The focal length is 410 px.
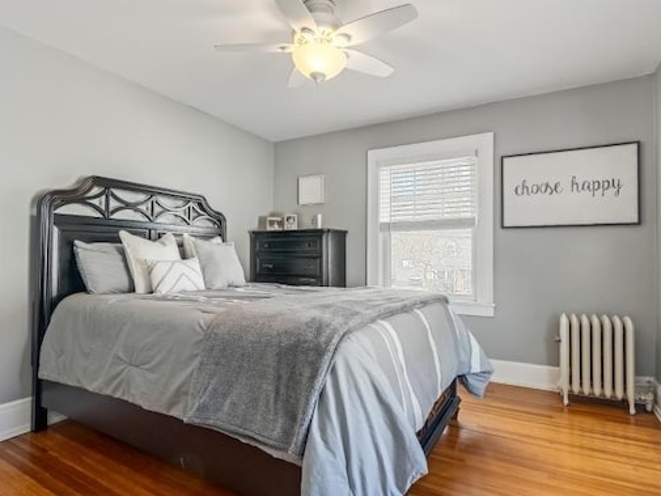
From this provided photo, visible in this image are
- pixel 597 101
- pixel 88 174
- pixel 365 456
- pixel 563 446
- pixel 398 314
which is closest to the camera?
pixel 365 456

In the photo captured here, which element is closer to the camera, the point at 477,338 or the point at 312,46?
the point at 312,46

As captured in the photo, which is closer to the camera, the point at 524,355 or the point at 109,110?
the point at 109,110

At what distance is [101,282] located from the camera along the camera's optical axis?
256 cm

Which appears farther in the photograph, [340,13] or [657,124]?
[657,124]

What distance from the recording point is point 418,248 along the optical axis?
4084mm

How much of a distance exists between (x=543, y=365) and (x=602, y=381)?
43 cm

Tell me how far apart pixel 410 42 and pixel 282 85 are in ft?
3.63

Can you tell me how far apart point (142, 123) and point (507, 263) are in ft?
10.9

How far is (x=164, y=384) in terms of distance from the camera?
71.9 inches

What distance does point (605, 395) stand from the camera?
10.1 ft

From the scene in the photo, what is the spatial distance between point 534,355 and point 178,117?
3.72 m

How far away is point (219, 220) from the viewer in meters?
3.98

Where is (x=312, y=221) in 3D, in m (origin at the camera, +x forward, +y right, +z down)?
(4.61, -0.22, -0.29)

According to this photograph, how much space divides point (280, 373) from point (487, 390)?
100 inches

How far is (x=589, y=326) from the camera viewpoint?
3190mm

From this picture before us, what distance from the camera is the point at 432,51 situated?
9.22 ft

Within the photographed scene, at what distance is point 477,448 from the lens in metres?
2.37

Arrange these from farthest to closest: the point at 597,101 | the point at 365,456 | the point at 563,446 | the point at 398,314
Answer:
1. the point at 597,101
2. the point at 563,446
3. the point at 398,314
4. the point at 365,456

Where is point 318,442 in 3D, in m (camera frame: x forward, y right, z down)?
(1.32, -0.04, 0.63)

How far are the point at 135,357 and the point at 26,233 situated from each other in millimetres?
1243

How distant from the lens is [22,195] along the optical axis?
8.05ft

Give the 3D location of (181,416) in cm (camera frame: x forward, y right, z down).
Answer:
(175, -66, 75)
